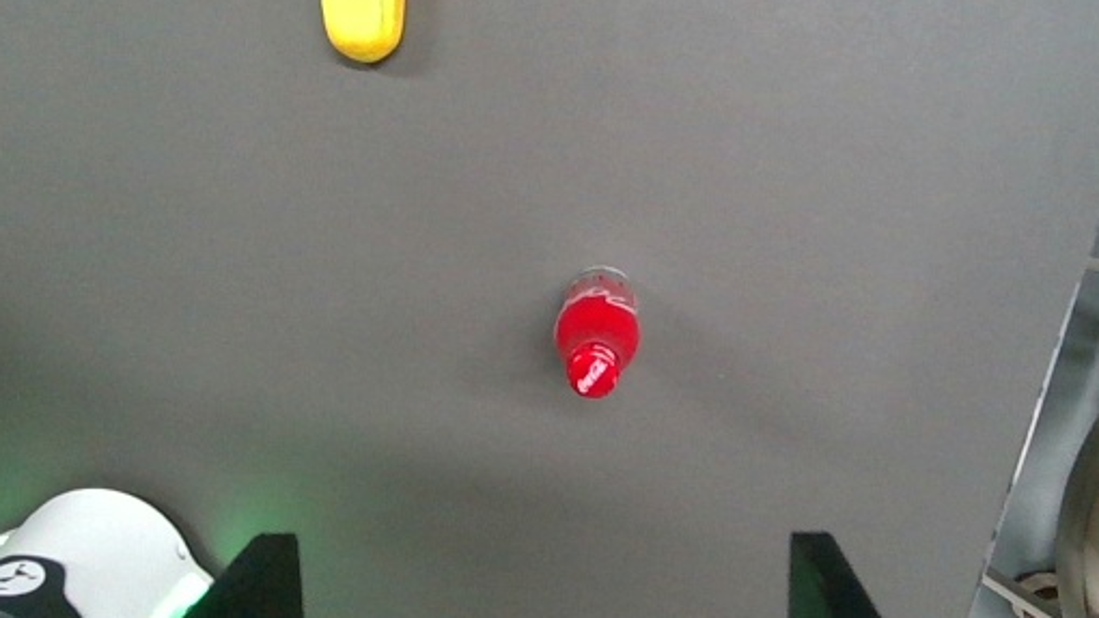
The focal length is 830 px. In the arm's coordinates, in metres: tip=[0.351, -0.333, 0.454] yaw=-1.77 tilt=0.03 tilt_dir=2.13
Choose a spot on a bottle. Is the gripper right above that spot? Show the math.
Bottle: at (600, 317)
Where the gripper would land: (590, 244)
Offset right in the image ~ 0.008 m
Offset up in the image ~ -0.027 m
Image right, in the arm's axes = (cos(yaw), sin(yaw)) = (cos(-1.77), sin(-1.77)) = (-0.198, -0.980)
Image up, in the arm's axes = (-sin(yaw), cos(yaw)) = (0.980, -0.198)
Move = offset right * image right + offset up * image up = 0.008 * (-0.198, -0.980) + (-0.027) * (0.980, -0.198) = (-0.028, -0.002) m
Target = tip + move = (0.351, -0.333) + (-0.028, -0.002) = (0.323, -0.335) m
Length of the move = sqrt((-0.028)**2 + (-0.002)**2) = 0.028 m
Lined up (within 0.02 m)? 0.028 >= 0.02, so no
